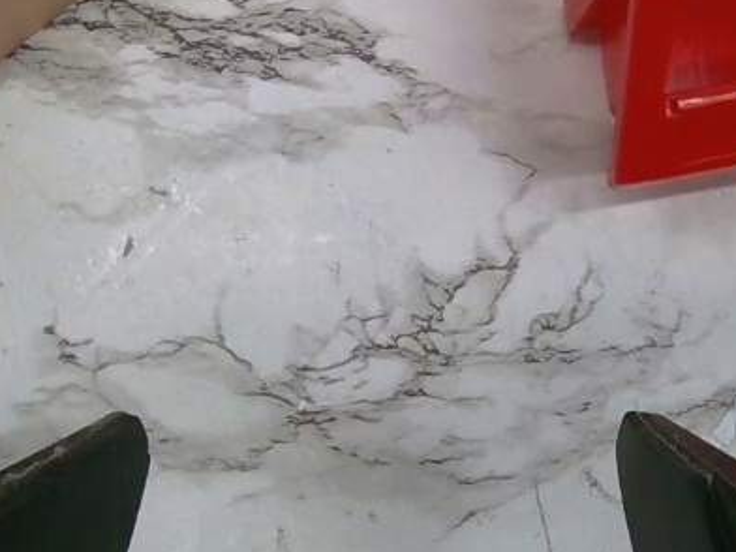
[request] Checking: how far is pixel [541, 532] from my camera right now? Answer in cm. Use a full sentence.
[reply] The estimated depth of pixel [541, 532] from the camera is 25.0 centimetres.
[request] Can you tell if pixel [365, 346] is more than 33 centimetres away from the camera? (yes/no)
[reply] No.
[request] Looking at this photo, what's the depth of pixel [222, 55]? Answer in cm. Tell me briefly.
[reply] The picture puts pixel [222, 55] at a depth of 25.8 centimetres.
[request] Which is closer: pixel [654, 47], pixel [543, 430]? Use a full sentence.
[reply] Weighing pixel [654, 47] against pixel [543, 430] for camera distance, the nearer is pixel [654, 47].
